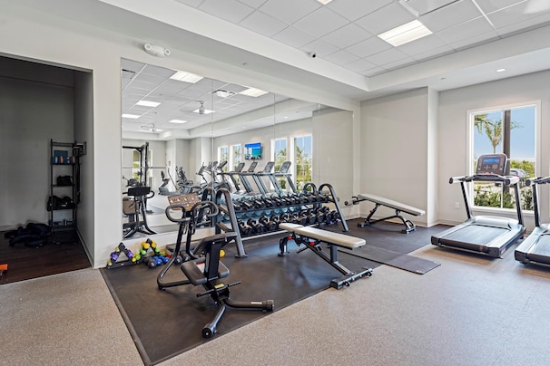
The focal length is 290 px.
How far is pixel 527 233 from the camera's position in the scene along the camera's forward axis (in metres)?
5.39

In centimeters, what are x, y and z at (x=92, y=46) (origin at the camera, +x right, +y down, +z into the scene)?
(-229, -171, 358)

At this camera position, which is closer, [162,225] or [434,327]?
[434,327]

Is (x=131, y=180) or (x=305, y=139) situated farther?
(x=305, y=139)

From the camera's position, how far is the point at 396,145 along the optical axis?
6825 millimetres

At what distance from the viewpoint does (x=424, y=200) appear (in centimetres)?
636

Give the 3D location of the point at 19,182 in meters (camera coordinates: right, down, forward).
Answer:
(-5.09, -0.01, 5.68)

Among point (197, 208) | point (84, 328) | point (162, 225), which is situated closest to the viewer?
point (84, 328)

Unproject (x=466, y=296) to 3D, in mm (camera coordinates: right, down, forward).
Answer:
(1901, 1128, 2891)

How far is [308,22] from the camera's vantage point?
4156mm

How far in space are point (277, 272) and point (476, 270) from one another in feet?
8.12

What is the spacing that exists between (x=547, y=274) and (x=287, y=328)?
3334 mm

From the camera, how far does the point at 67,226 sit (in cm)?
601

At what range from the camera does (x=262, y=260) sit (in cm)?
400

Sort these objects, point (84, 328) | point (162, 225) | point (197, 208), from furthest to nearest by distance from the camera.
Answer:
point (162, 225), point (197, 208), point (84, 328)

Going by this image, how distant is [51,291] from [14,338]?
0.89 meters

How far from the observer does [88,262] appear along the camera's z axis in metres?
3.89

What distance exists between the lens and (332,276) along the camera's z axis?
337 centimetres

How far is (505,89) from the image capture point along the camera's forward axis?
18.8ft

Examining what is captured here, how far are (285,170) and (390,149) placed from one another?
2.57 m

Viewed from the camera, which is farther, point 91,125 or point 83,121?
point 83,121

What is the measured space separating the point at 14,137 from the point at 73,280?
4.21 metres

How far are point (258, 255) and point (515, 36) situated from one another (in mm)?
5330
